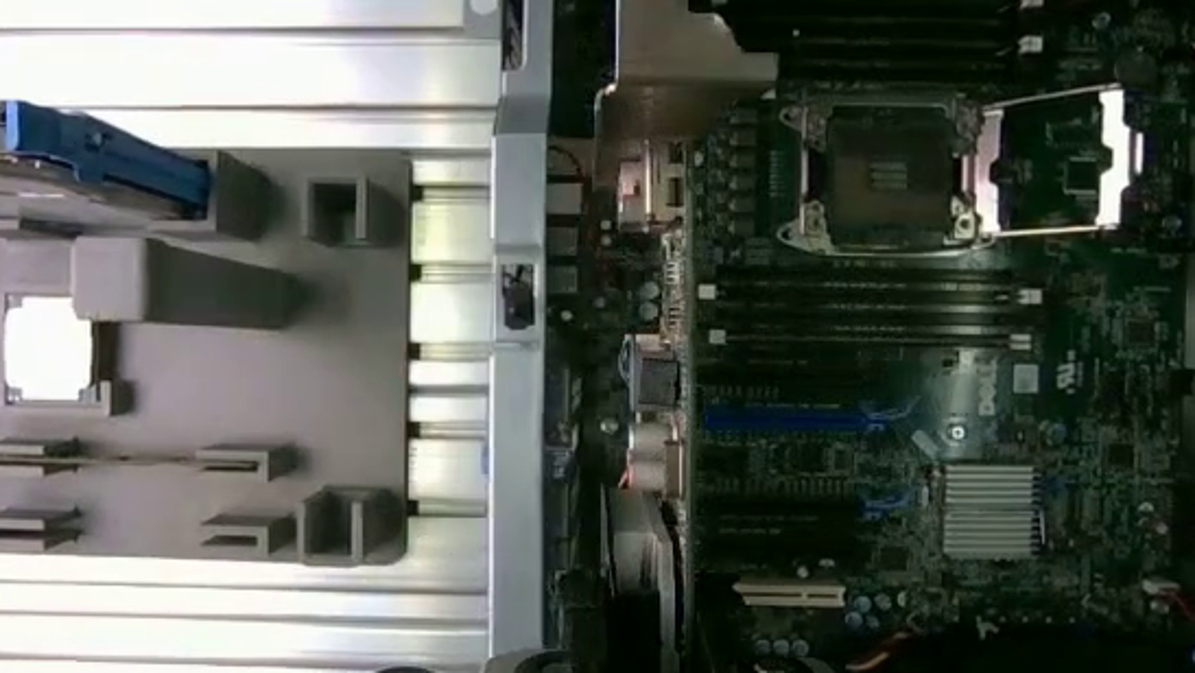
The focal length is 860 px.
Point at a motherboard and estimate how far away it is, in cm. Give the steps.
Position in the image: (933, 304)
Endpoints: (928, 92), (937, 625)
Apparent size = √((937 - 928)² + (625 - 92)²) = 533 px
Real size ≈ 25.4 cm
Depth = focal length × real size / apparent size = 860 × 25.4 / 533 = 41.0 cm
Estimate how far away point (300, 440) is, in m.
0.435
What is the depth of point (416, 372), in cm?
43.7
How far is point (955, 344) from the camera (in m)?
0.407
